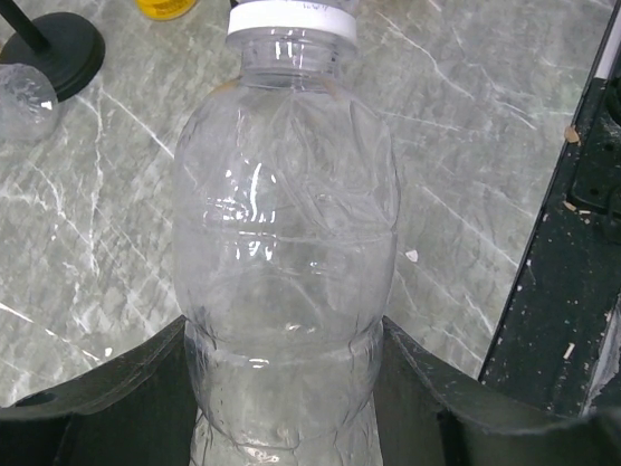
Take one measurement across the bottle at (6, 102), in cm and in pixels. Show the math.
Actual span ≈ 6.4 cm
Endpoints: (6, 65), (6, 138)
Span in the image = 138 - 65 = 73 px
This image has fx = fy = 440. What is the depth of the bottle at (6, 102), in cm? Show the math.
Distance = focal length · actual span / span in the image = 440 · 6.4 / 73 = 38.6 cm
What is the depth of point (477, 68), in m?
0.37
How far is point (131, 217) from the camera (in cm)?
37.3
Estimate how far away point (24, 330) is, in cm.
35.3
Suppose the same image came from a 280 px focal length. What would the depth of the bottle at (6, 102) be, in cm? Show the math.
Distance = focal length · actual span / span in the image = 280 · 6.4 / 73 = 24.5 cm
